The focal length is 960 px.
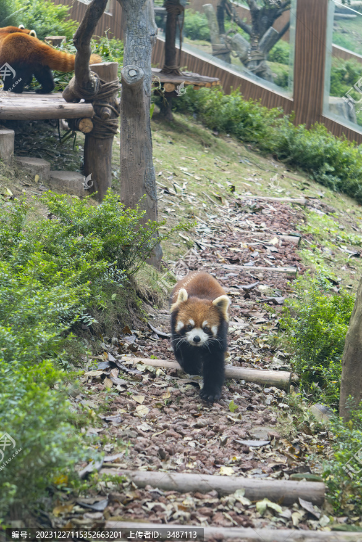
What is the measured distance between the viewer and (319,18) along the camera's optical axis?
28.7 m

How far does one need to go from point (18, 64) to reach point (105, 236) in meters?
5.96

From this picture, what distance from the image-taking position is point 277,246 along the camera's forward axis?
653 inches

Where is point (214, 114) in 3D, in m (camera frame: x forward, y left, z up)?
(26.31, -0.90, 4.28)

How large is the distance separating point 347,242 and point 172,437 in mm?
13200

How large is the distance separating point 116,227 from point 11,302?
3.19 m

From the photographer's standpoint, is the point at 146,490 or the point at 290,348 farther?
the point at 290,348

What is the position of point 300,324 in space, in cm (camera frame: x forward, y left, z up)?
(1009, -125, -56)

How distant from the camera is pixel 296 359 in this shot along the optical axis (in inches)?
390

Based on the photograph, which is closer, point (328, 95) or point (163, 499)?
point (163, 499)

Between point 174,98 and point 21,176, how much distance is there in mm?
13253

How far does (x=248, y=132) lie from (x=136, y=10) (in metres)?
15.5

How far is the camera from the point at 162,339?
1068 cm

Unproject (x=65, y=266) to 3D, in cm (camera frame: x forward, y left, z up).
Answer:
(882, 105, 5)

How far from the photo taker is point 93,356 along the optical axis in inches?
352

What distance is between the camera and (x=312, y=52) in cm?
2914

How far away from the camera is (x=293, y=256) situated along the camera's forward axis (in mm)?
15921

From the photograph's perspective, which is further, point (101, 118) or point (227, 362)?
point (101, 118)

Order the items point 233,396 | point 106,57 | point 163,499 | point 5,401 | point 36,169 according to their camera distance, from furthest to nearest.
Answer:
point 106,57
point 36,169
point 233,396
point 163,499
point 5,401

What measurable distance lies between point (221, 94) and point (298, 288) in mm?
15936

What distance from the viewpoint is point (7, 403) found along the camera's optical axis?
470cm

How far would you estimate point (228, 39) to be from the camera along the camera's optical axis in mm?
29531

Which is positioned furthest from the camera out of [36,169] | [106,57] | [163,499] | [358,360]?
[106,57]
